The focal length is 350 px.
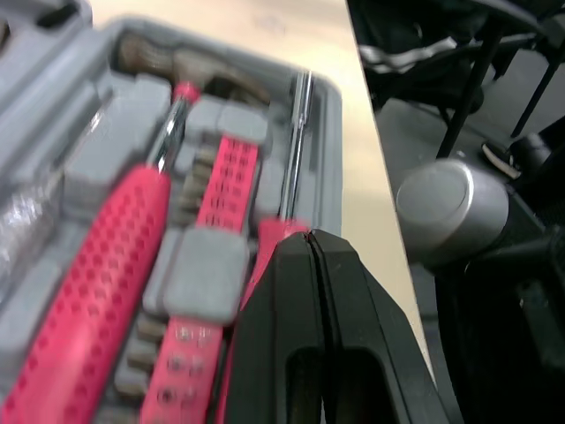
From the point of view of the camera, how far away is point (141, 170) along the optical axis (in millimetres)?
119

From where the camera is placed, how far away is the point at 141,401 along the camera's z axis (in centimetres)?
9.6

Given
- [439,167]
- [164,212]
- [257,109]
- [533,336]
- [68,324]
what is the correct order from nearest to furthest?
[68,324], [164,212], [257,109], [533,336], [439,167]

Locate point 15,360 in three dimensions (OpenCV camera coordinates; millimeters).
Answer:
(-71, 40, 92)

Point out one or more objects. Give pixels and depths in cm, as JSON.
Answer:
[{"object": "screwdriver", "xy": [295, 141], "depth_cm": 15.7}]

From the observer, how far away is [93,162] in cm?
12.2

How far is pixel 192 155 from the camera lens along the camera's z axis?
0.139 m

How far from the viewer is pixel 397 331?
6.1cm

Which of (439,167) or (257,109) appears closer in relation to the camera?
(257,109)

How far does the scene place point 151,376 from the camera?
99mm

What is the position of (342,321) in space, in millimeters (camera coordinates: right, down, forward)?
(11, 19, 61)

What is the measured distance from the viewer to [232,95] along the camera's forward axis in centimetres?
17.1

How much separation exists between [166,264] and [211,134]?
0.059 meters

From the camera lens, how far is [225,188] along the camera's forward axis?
0.125 metres

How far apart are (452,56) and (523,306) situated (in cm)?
77.2

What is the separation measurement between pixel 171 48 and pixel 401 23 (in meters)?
0.842

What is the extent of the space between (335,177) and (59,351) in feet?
0.380

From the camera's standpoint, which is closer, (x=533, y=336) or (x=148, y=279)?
(x=148, y=279)
